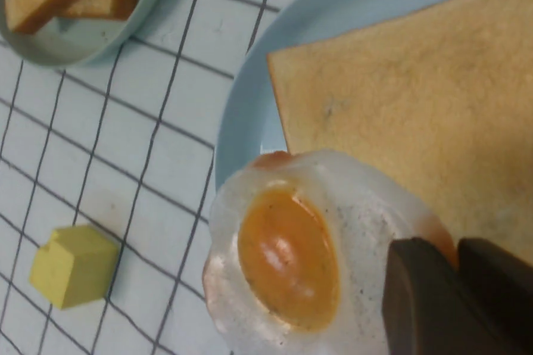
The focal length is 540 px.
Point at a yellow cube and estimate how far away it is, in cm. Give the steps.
Pixel: (75, 260)
Opposite edges: (46, 244), (106, 292)
Apparent size = sqrt((106 - 46)**2 + (292 - 244)**2) = 77 px
Real size ~ 5.1 cm
Distance from the camera = focal length * real size / apparent size = 540 * 5.1 / 77 = 35.8 cm
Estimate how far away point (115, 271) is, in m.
0.35
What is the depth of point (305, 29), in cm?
27.1
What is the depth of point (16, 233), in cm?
41.5
